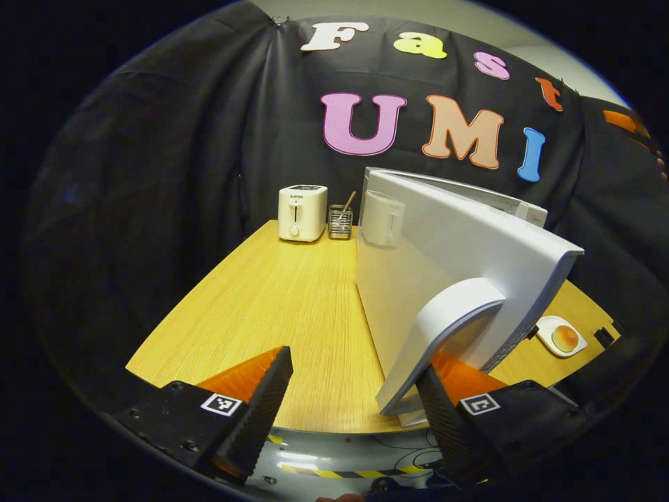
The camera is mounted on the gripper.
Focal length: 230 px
distance camera to the surface at (313, 139) ... 70.7 cm
distance between the surface at (486, 337) and the surface at (300, 293) ... 34.5 cm
camera range to the surface at (288, 413) ... 17.5 cm
the surface at (285, 137) depth ... 70.5 cm
depth to the surface at (162, 254) ... 47.1 cm
true distance the surface at (385, 404) to the surface at (313, 139) ... 83.4 cm
